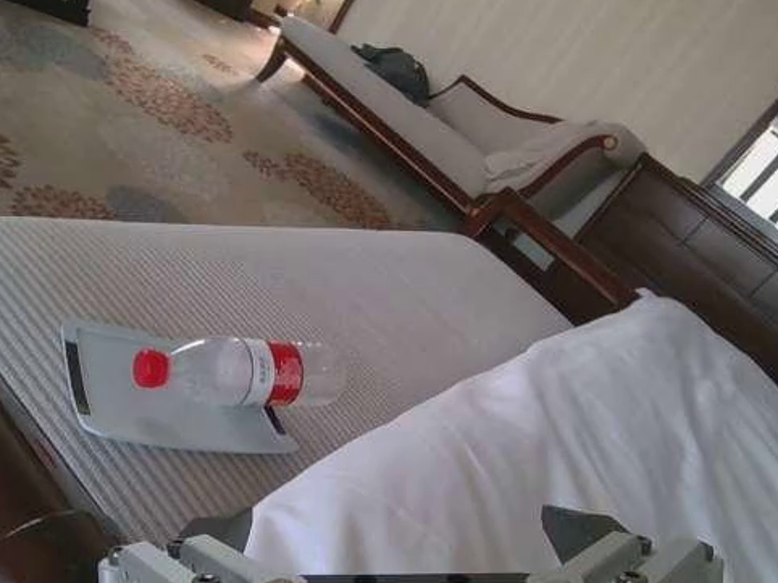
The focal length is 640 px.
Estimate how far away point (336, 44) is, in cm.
333.4
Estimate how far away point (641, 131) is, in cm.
324.5
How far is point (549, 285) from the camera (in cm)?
300.8
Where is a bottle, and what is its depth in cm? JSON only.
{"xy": [223, 372], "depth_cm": 55.7}
